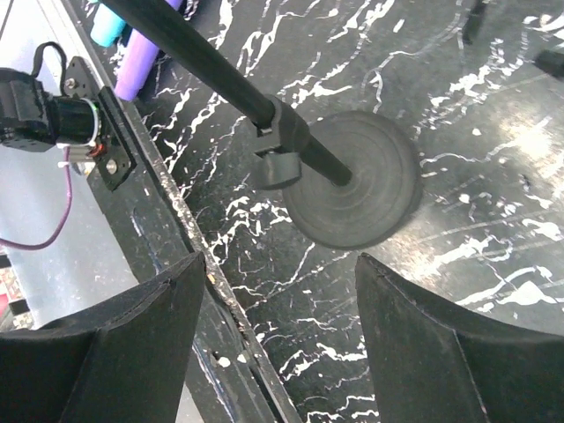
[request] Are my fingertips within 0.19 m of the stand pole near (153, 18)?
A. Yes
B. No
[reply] A
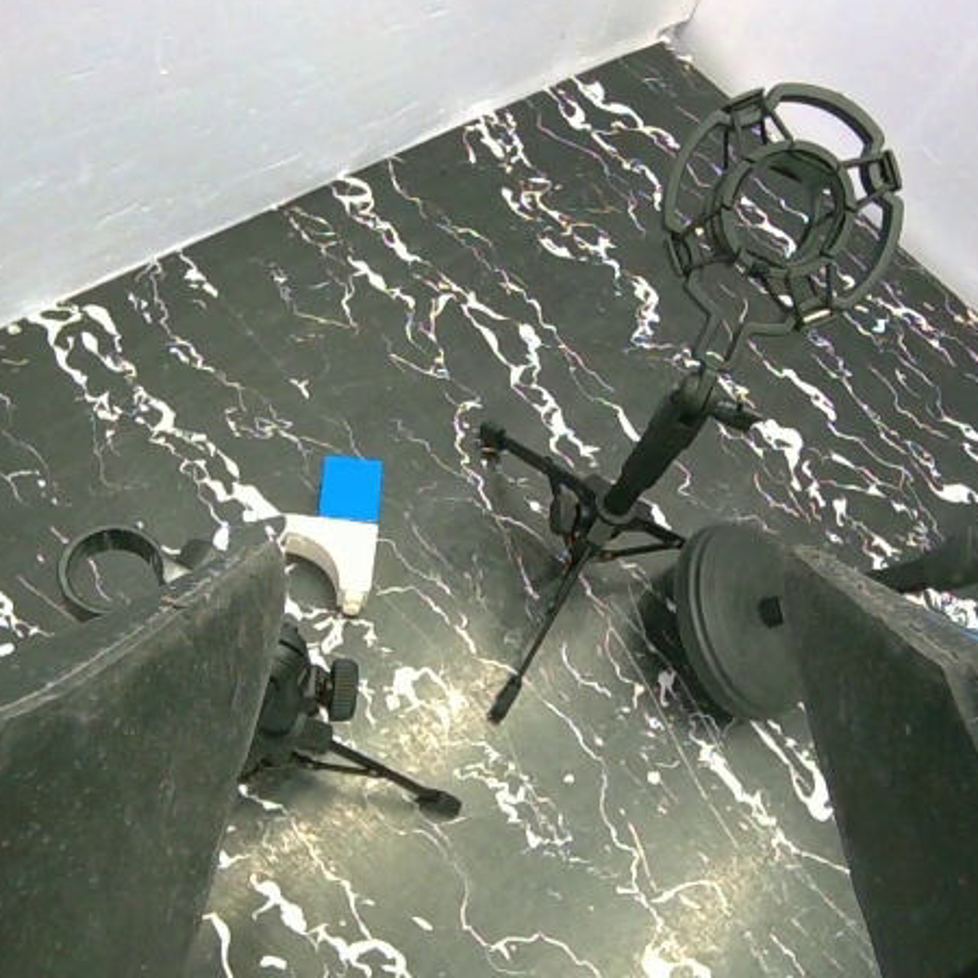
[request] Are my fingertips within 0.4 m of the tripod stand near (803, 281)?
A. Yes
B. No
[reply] A
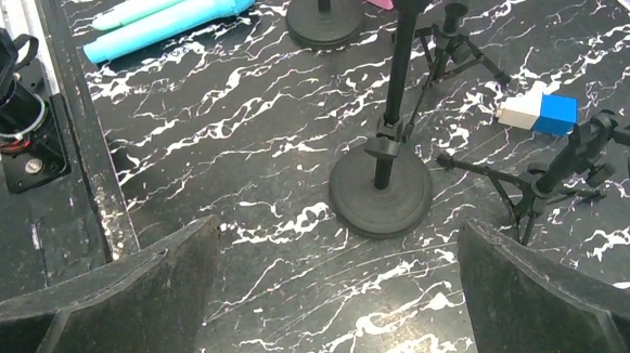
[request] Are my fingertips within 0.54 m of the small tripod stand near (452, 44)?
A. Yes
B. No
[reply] A
